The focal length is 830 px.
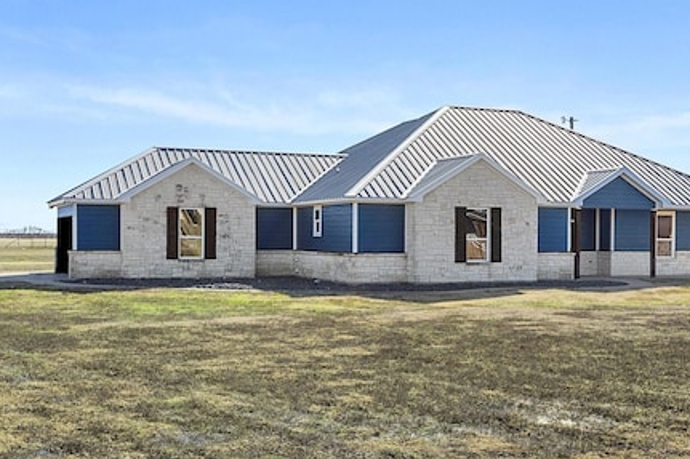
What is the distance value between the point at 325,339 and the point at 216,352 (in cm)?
210

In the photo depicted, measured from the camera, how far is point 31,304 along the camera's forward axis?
2067cm

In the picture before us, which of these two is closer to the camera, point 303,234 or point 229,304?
point 229,304

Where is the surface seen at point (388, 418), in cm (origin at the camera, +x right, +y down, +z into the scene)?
(43, 186, 810)

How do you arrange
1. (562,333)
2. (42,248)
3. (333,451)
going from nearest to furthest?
(333,451) < (562,333) < (42,248)

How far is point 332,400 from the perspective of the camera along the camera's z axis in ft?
29.4

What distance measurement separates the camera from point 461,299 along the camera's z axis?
22.0 metres

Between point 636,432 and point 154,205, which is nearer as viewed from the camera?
point 636,432

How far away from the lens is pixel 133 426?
26.0 feet

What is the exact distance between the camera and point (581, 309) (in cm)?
1921

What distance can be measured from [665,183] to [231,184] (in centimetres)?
1771

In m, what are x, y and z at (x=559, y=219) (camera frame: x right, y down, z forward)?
(7.82, -0.36, 29.78)

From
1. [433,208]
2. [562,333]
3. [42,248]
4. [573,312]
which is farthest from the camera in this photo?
[42,248]

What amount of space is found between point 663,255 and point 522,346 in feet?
70.6

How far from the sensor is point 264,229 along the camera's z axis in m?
32.0

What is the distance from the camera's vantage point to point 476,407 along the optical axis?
8.60m

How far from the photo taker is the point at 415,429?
7.63 meters

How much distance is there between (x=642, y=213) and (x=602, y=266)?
2.58 m

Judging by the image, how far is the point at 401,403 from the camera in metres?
8.77

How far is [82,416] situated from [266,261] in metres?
23.4

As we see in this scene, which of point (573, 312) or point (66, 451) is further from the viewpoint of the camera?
point (573, 312)

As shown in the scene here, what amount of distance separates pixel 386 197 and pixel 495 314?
30.3 feet

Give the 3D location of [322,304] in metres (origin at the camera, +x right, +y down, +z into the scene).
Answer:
(-0.55, 1.86, 20.49)
